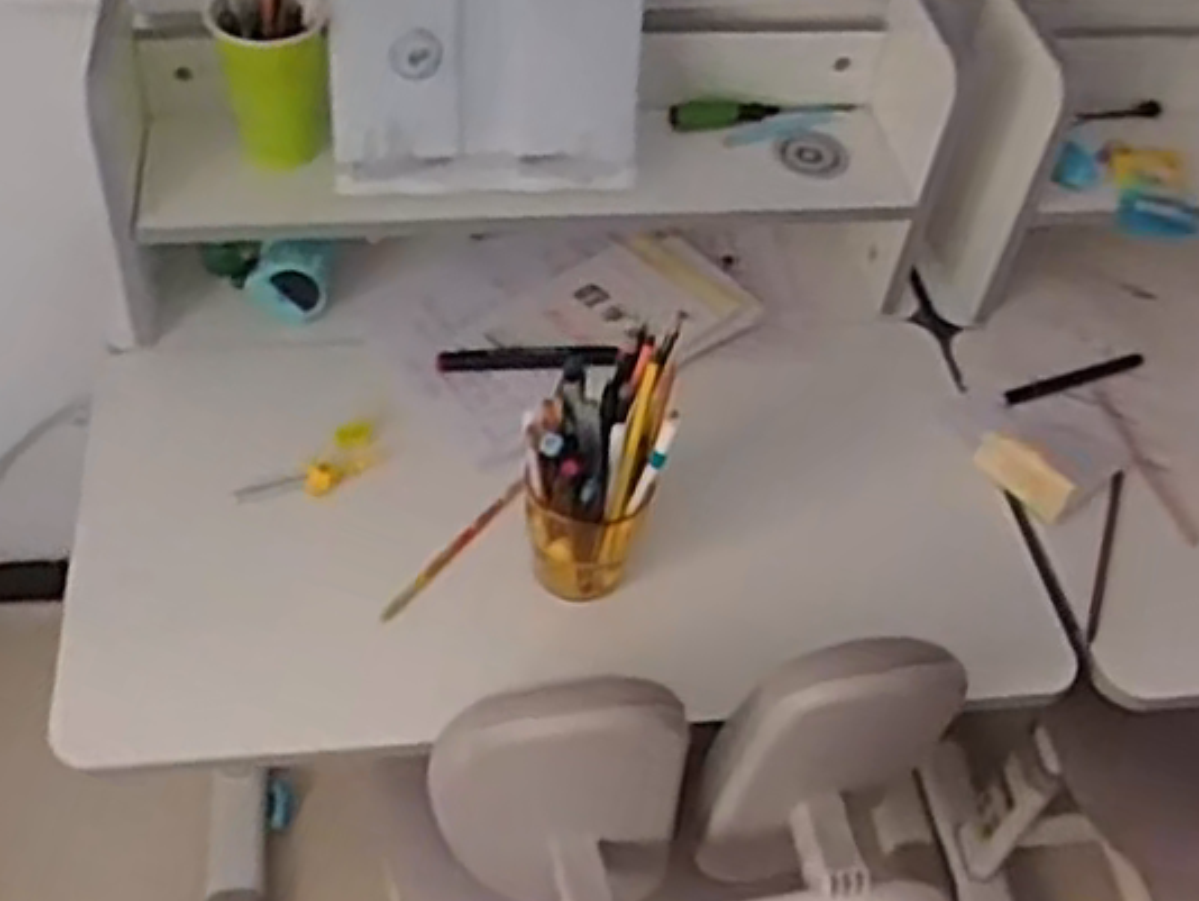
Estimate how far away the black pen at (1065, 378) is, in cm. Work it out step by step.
Edge pixels: (1002, 401), (1144, 358)
Actual span across the view: about 12.4 cm
Span in pixels = sqrt((1144 - 1002)^2 + (401 - 358)^2) = 148 px
Focal length: about 1370 px
Distance from the camera = focal length * actual span / span in pixels = 1370 * 12.4 / 148 = 114.8 cm
